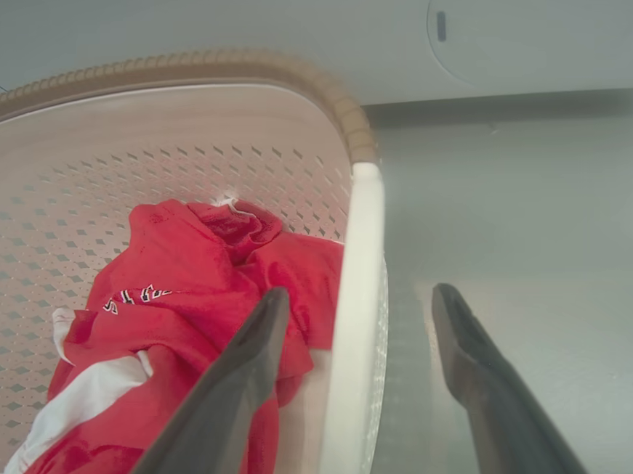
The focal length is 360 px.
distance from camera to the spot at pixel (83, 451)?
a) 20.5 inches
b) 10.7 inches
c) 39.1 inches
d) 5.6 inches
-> d
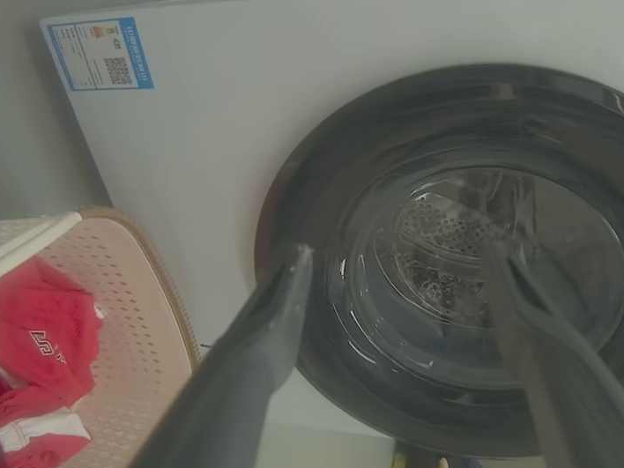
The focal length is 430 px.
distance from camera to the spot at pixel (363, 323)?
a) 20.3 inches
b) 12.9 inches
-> a
